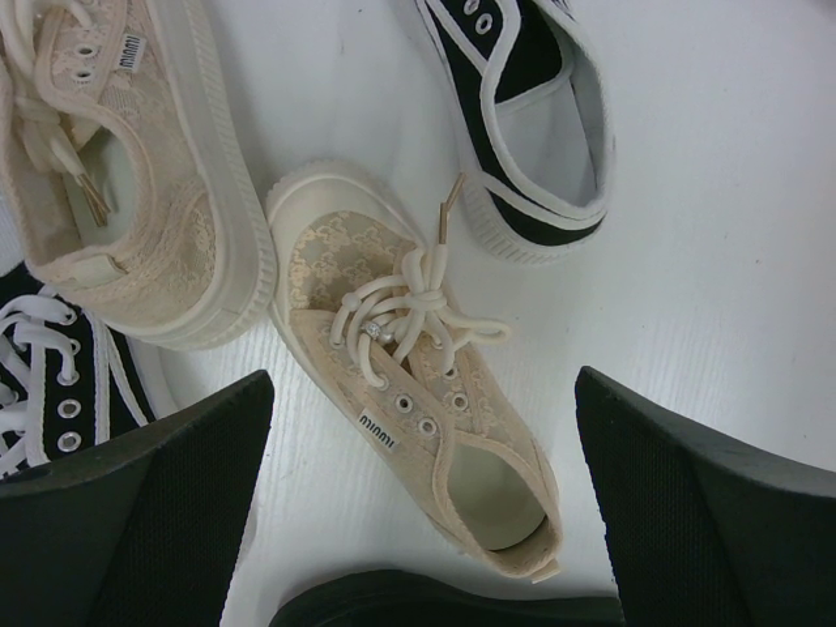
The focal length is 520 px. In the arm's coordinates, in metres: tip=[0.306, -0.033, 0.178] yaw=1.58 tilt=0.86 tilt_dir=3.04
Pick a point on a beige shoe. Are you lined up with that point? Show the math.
Beige shoe: pixel (363, 312)
Where the gripper would land if it went straight down: (396, 348)
Error right in the image ≈ -0.015 m
Error up in the image ≈ 0.017 m
Image right, in the arm's axes = (cos(yaw), sin(yaw)) = (cos(1.58), sin(1.58)) = (-0.009, 1.000)
Image up, in the arm's axes = (-sin(yaw), cos(yaw)) = (-1.000, -0.009)
Move = error right · image right + error up · image up = -0.015 · (-0.009, 1.000) + 0.017 · (-1.000, -0.009) = (-0.017, -0.015) m
Goal = tip + move = (0.306, -0.033) + (-0.017, -0.015) = (0.289, -0.048) m
Length of the move = √((-0.017)² + (-0.015)²) = 0.023 m
Lined up (within 0.02 m)? 0.023 ≥ 0.02, so no
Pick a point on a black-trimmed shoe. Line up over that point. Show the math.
Black-trimmed shoe: pixel (524, 77)
Where the gripper would land if it went straight down: (396, 348)
Error right in the image ≈ 0.070 m
Error up in the image ≈ 0.142 m
Image right, in the arm's axes = (cos(yaw), sin(yaw)) = (cos(1.58), sin(1.58)) = (-0.009, 1.000)
Image up, in the arm's axes = (-sin(yaw), cos(yaw)) = (-1.000, -0.009)
Move = error right · image right + error up · image up = 0.070 · (-0.009, 1.000) + 0.142 · (-1.000, -0.009) = (-0.143, 0.069) m
Goal = tip + move = (0.306, -0.033) + (-0.143, 0.069) = (0.163, 0.036) m
Length of the move = √((-0.143)² + 0.069²) = 0.159 m
Lined up to begin with (within 0.02 m)? 0.159 ≥ 0.02, so no
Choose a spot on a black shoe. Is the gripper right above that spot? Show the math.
Black shoe: pixel (379, 597)
Where the gripper would land if it went straight down: (396, 348)
Error right in the image ≈ -0.007 m
Error up in the image ≈ -0.151 m
Image right, in the arm's axes = (cos(yaw), sin(yaw)) = (cos(1.58), sin(1.58)) = (-0.009, 1.000)
Image up, in the arm's axes = (-sin(yaw), cos(yaw)) = (-1.000, -0.009)
Move = error right · image right + error up · image up = -0.007 · (-0.009, 1.000) + (-0.151) · (-1.000, -0.009) = (0.151, -0.006) m
Goal = tip + move = (0.306, -0.033) + (0.151, -0.006) = (0.457, -0.039) m
Length of the move = √(0.151² + (-0.006)²) = 0.151 m
Lined up (within 0.02 m)? 0.151 ≥ 0.02, so no
